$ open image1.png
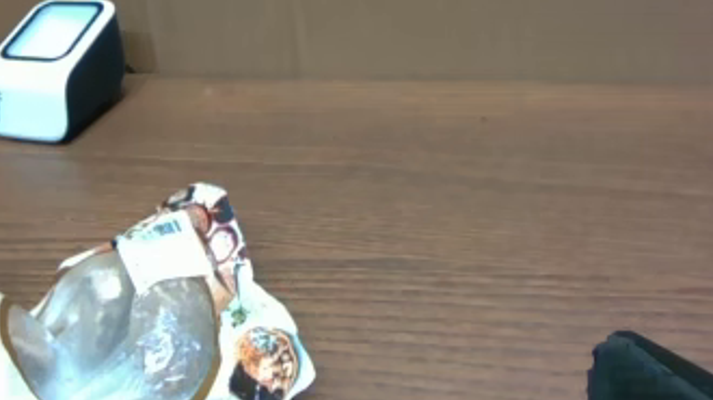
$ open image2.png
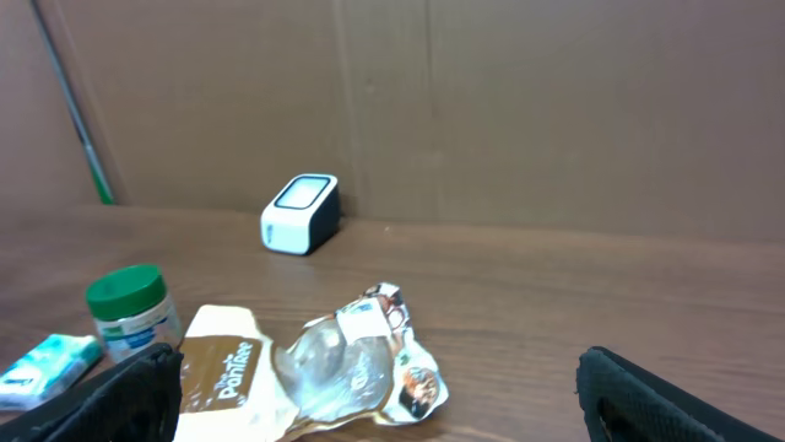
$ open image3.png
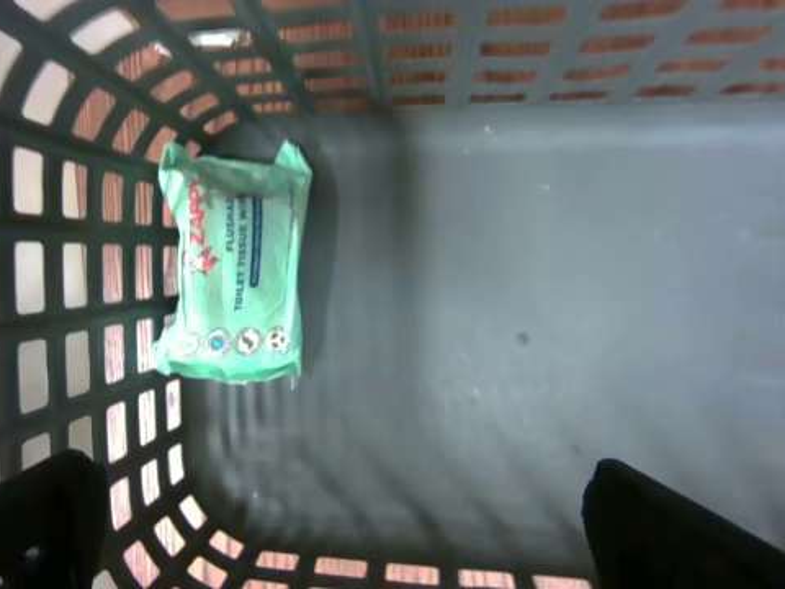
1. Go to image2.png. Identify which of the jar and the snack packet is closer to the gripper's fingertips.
the snack packet
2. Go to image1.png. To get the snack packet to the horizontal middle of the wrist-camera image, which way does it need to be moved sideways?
right
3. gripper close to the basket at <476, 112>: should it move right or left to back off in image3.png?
left
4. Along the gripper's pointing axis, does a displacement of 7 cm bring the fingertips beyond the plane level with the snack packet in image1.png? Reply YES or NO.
NO
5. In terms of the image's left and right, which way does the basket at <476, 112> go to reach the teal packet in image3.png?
left
